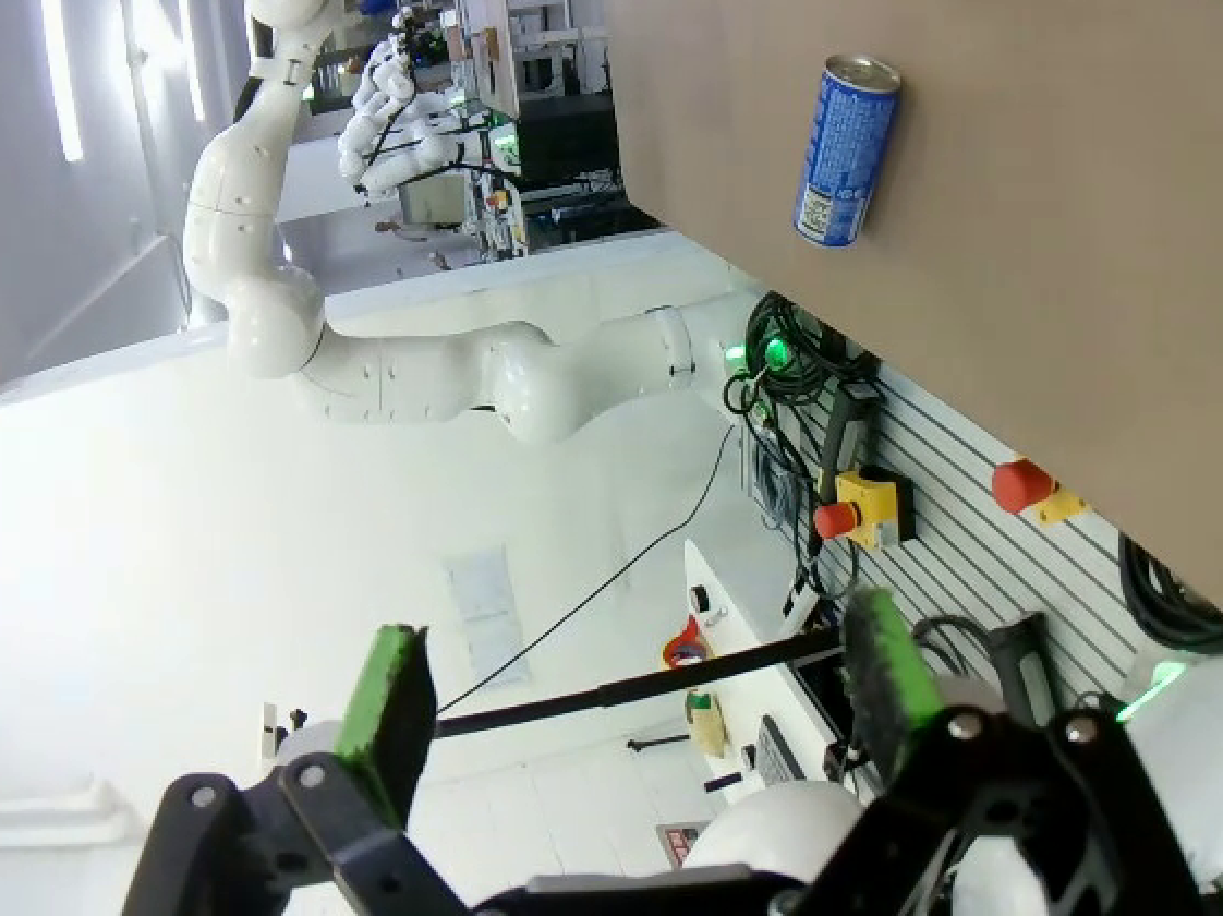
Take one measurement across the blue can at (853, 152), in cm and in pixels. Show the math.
Physical size ≈ 5.0 cm
Edge pixels: (809, 143), (882, 159)
Apparent size = √((882 − 809)² + (159 − 143)²) = 75 px
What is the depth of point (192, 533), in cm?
187.9
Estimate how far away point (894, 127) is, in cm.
49.5
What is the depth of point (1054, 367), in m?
0.41
